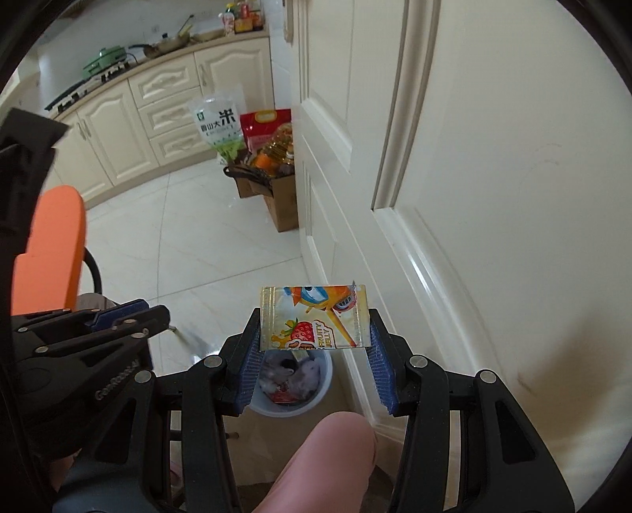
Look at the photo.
Work out how far the spot at (418, 68) is from the camera's viewpoint.
around 4.4 inches
From where this photo was taken, how far away is the spot at (125, 235)?
around 44.6 inches
If you measured straight from the spot at (315, 71) to the spot at (132, 263) with a ruler, what would you get?
around 48.7 inches
Depth reading at the spot at (132, 263)?
around 40.3 inches
Estimate the camera's range to the spot at (315, 71).
around 11.8 inches
How far does the camera sit from the spot at (316, 113)?
around 13.5 inches
Which one is less deep in the scene, the spot at (231, 295) or the spot at (189, 394)?
the spot at (189, 394)
